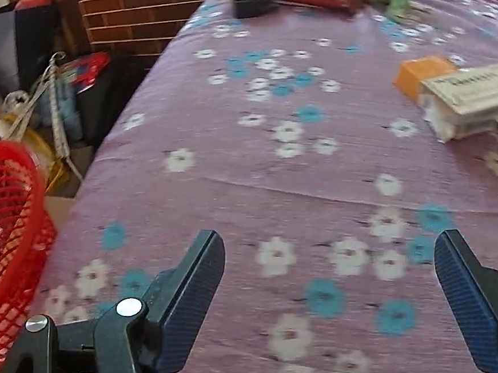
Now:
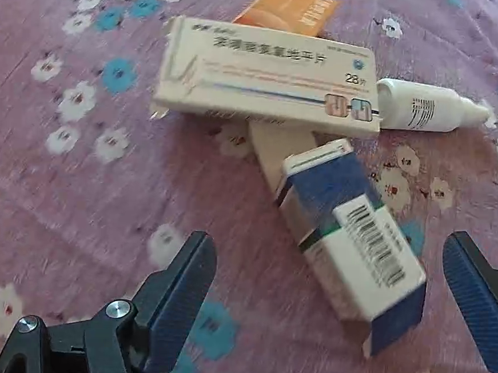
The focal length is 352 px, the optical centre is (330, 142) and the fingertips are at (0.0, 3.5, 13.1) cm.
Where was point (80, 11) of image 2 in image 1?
[256, 89]
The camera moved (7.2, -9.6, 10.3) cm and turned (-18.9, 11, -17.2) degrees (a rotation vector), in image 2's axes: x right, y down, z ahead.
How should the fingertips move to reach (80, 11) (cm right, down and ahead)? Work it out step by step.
Same point in image 1: (256, 89)
Lens distortion: too large to triangulate
Estimated depth ≈ 18.3 cm
Right of the camera ≈ -17.0 cm
Down from the camera ≈ -9.0 cm
Offset = (right, down, depth) − fingertips = (-17.0, -9.0, 18.3) − (0.0, 3.5, 13.1) = (-17.0, -12.5, 5.2) cm
Between the fingers? no
